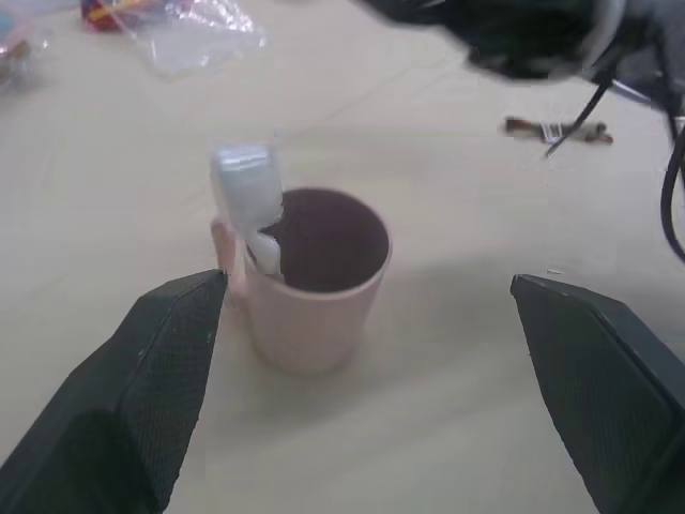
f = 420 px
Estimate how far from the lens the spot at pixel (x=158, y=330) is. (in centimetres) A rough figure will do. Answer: It's 7 cm away.
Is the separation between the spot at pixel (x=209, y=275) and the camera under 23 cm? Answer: Yes
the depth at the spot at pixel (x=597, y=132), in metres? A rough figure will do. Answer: Somewhere near 0.49 m.
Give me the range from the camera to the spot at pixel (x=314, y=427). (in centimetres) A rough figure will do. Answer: It's roughly 24 cm from the lens.
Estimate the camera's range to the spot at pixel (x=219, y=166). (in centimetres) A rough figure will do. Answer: That's 17 cm.
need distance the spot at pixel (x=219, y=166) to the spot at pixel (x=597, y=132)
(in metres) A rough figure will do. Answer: Estimated: 0.48 m.
